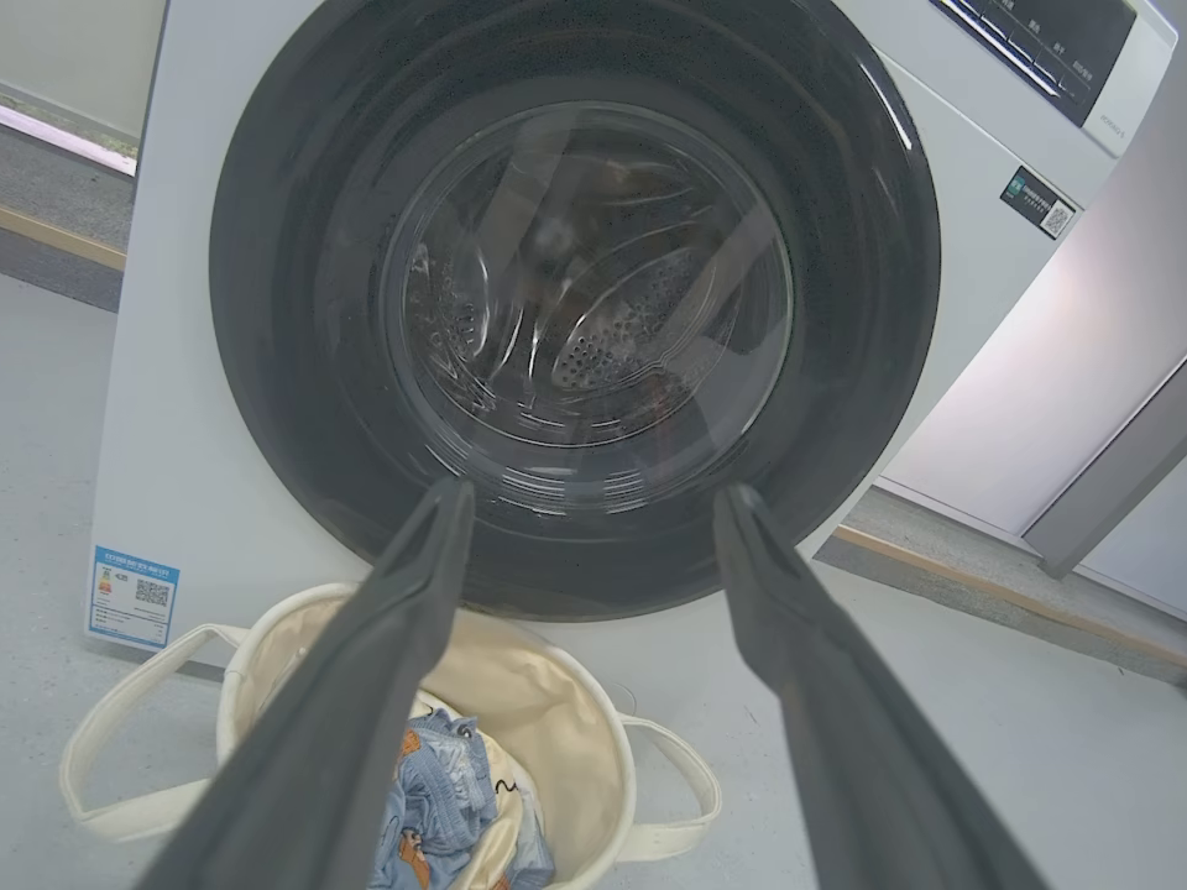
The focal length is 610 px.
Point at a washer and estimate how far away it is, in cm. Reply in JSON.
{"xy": [592, 251], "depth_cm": 46.7}
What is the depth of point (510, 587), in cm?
50.1
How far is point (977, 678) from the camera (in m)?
1.378
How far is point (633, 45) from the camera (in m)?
0.353
